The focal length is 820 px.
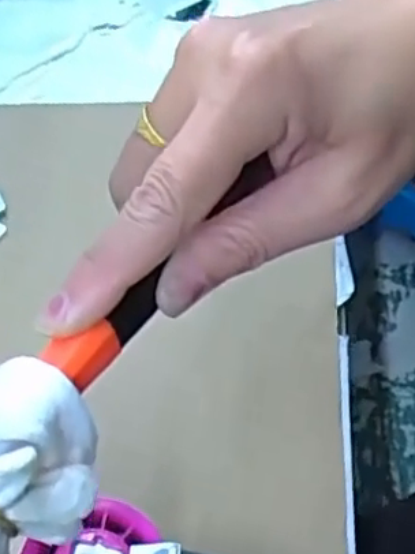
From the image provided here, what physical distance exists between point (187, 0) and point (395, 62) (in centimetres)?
33.5

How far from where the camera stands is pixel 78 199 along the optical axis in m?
0.450

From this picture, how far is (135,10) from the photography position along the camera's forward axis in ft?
1.841

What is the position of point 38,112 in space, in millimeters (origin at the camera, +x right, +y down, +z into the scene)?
(-104, -101, 509)

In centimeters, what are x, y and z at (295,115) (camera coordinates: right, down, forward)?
(2.5, -4.5, 23.8)

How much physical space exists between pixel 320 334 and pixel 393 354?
843mm

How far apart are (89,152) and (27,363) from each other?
0.251 meters

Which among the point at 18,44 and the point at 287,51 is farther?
the point at 18,44

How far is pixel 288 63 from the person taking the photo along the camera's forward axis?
0.237 m

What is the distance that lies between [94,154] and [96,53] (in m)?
0.097

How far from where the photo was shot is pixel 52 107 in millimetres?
510

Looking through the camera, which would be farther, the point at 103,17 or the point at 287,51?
the point at 103,17

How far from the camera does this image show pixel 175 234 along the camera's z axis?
24.1 cm

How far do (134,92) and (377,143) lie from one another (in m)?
0.288

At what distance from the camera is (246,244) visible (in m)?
0.257

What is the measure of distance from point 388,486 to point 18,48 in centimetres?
79.2

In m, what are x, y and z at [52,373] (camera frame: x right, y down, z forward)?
(-0.045, 0.028, 0.237)

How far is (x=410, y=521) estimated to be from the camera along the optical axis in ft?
1.851

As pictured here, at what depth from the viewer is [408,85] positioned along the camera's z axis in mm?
257

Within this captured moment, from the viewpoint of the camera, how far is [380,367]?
4.023 feet
